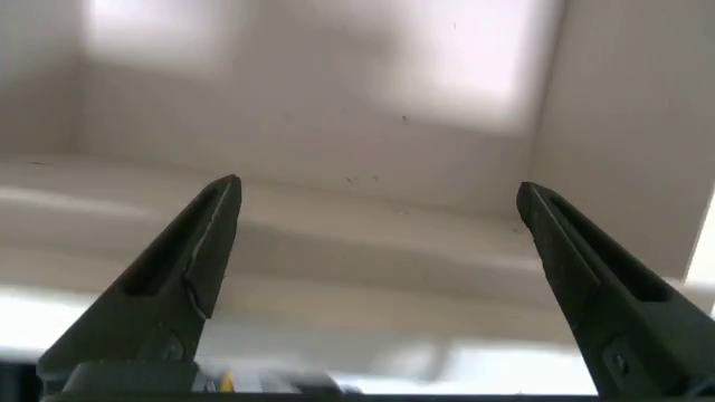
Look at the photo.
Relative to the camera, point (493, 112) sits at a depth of twenty-eight centimetres.
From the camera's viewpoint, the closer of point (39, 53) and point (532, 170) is point (39, 53).
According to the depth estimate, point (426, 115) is twenty-seven centimetres from the camera.
